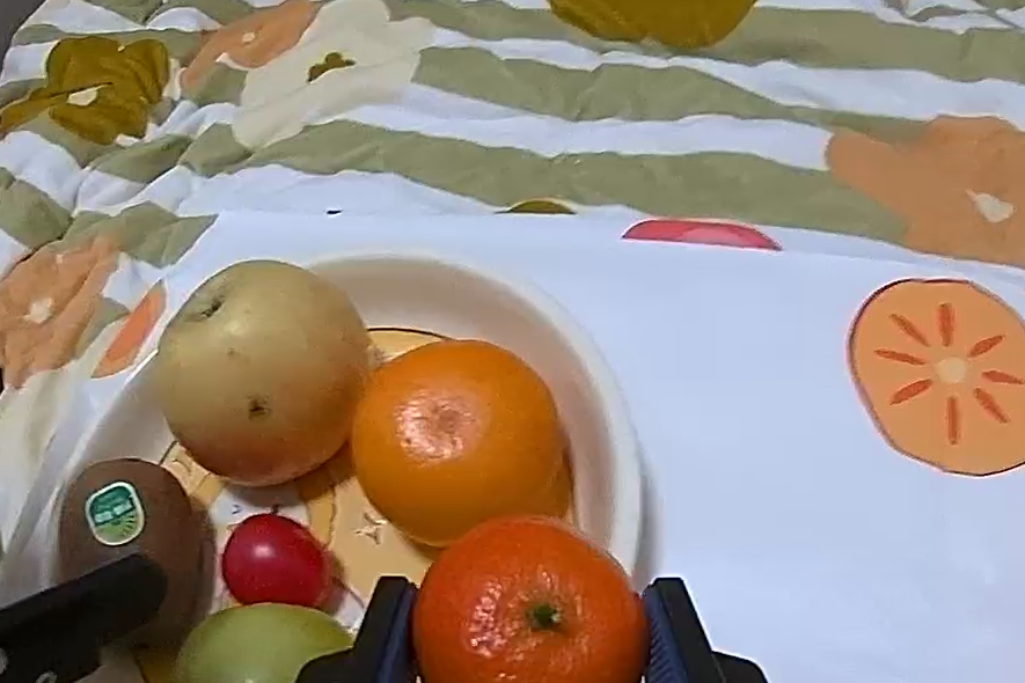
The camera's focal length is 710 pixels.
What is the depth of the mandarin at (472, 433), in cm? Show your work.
True size ~ 5.6 cm
Endpoints: (354, 466), (557, 411)
Size in pixels = sqrt((557 - 354)**2 + (466 - 411)**2) = 210 px
Distance from the camera = focal length * true size / size in pixels = 710 * 5.6 / 210 = 18.9 cm
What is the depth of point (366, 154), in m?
0.65
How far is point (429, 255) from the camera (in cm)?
23.7
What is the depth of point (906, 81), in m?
0.54
